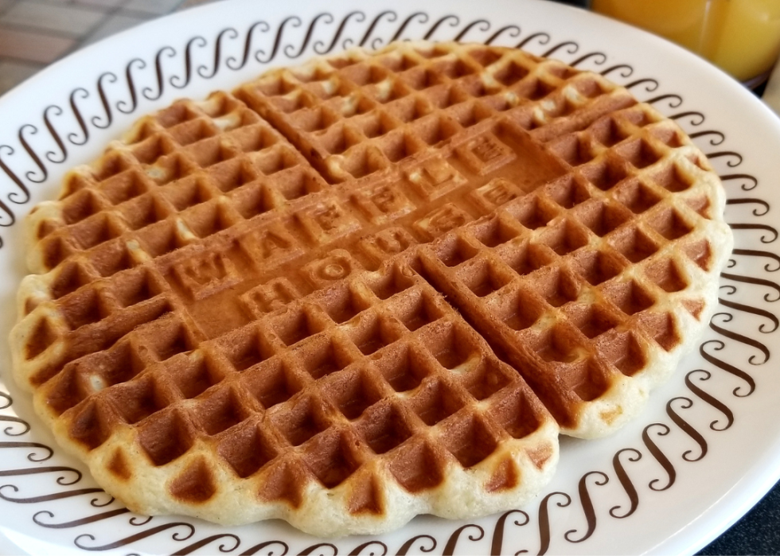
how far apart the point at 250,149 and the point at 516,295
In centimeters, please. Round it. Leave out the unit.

9

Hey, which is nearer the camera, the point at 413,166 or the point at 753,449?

point at 753,449

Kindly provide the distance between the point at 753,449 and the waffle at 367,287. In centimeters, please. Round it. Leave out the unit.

10

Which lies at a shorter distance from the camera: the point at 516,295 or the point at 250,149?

point at 516,295

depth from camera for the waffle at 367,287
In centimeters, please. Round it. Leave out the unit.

28

